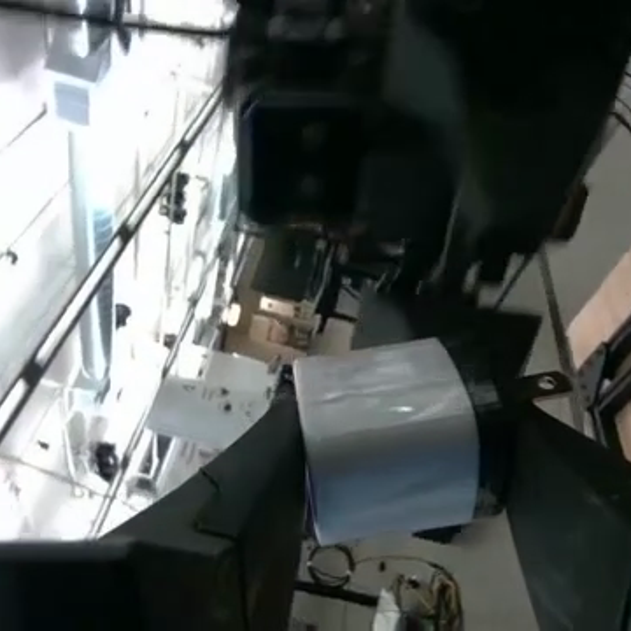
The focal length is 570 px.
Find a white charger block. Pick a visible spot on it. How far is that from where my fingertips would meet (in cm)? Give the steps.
Where the fingertips would meet: at (406, 420), depth ≈ 11.0 cm
White charger block: at (386, 409), depth ≈ 9.3 cm
Ahead = object depth − fingertip depth = 9.3 − 11.0 = -1.7 cm
Right of the fingertips ≈ -0.5 cm
Down from the fingertips ≈ -0.5 cm
Distance = √(ahead² + right² + down²) = √((-1.7)² + (-0.5)² + (-0.5)²) = 1.8 cm
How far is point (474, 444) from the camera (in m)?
0.090
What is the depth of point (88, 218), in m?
4.002
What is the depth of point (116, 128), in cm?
403.0
